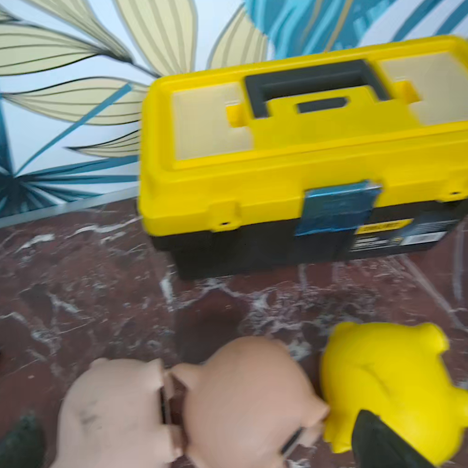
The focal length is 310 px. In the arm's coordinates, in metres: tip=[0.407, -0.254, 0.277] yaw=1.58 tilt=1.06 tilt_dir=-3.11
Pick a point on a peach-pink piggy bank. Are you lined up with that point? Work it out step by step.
Peach-pink piggy bank: at (254, 410)
Going straight down, the gripper lands at: (206, 452)
Offset right in the image ≈ 0.038 m
Offset up in the image ≈ 0.025 m
Image right, in the arm's axes = (cos(yaw), sin(yaw)) = (cos(1.58), sin(1.58)) = (-0.009, 1.000)
Image up, in the arm's axes = (-sin(yaw), cos(yaw)) = (-1.000, -0.009)
Move = offset right * image right + offset up * image up = 0.038 * (-0.009, 1.000) + 0.025 * (-1.000, -0.009) = (-0.025, 0.038) m
Target = tip + move = (0.407, -0.254) + (-0.025, 0.038) = (0.382, -0.216) m
Distance to move = sqrt((-0.025)^2 + 0.038^2) = 0.045 m
Lined up (within 0.02 m)? 0.045 >= 0.02, so no
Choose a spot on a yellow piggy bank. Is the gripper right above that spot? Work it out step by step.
Yellow piggy bank: at (384, 373)
Going straight down, the gripper lands at: (206, 452)
Offset right in the image ≈ 0.144 m
Offset up in the image ≈ 0.050 m
Image right, in the arm's axes = (cos(yaw), sin(yaw)) = (cos(1.58), sin(1.58)) = (-0.009, 1.000)
Image up, in the arm's axes = (-sin(yaw), cos(yaw)) = (-1.000, -0.009)
Move = offset right * image right + offset up * image up = 0.144 * (-0.009, 1.000) + 0.050 * (-1.000, -0.009) = (-0.051, 0.144) m
Target = tip + move = (0.407, -0.254) + (-0.051, 0.144) = (0.356, -0.110) m
Distance to move = sqrt((-0.051)^2 + 0.144^2) = 0.153 m
Lined up (within 0.02 m)? 0.153 >= 0.02, so no
